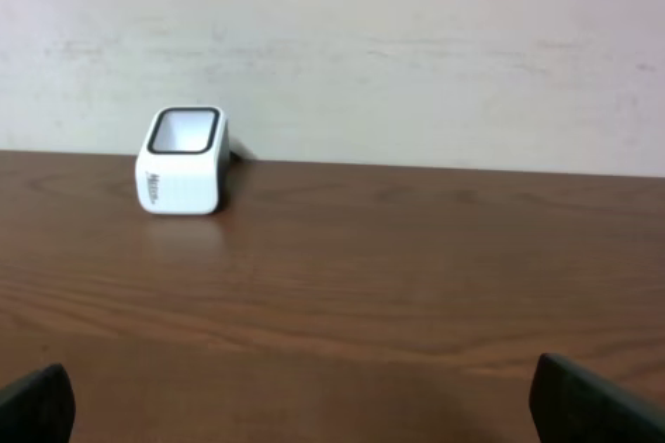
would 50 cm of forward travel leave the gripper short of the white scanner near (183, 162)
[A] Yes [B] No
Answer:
[B]
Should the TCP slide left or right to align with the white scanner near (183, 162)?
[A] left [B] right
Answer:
[A]
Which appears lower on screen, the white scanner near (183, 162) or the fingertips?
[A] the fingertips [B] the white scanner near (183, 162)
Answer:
[A]
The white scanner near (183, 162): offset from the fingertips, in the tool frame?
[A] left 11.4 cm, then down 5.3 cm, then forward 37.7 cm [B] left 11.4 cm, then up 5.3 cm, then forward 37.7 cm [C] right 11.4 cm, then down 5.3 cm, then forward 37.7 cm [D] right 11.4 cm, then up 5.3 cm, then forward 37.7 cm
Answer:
[A]
